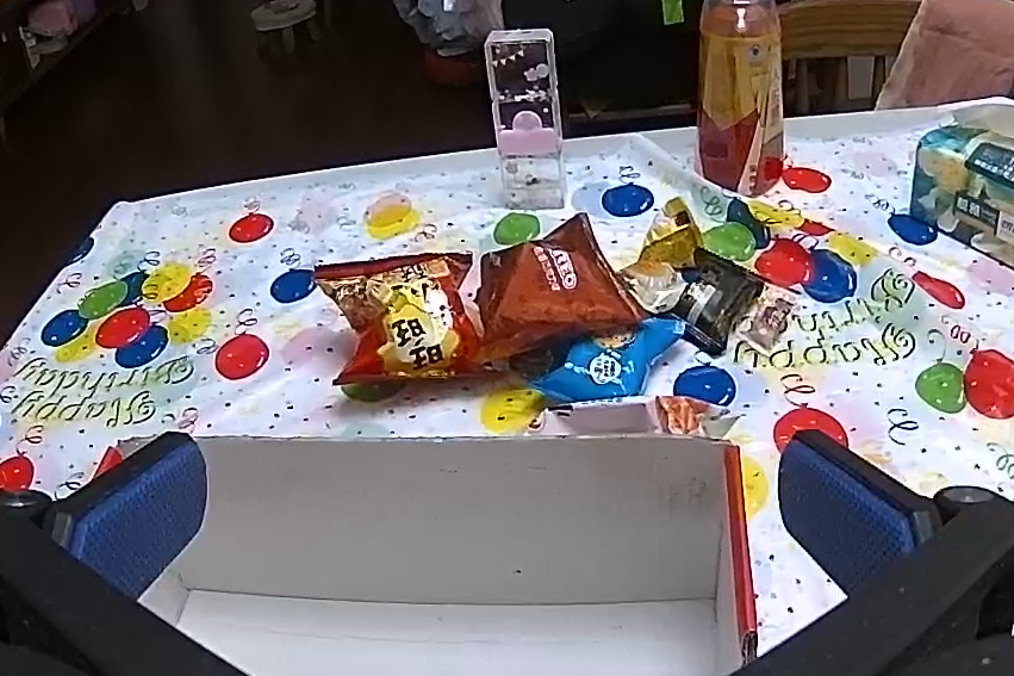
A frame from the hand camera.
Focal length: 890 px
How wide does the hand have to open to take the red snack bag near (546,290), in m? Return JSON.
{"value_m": 0.09}
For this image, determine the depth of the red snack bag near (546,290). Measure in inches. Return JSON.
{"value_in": 21}
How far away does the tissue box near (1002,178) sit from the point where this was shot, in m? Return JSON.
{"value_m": 0.56}
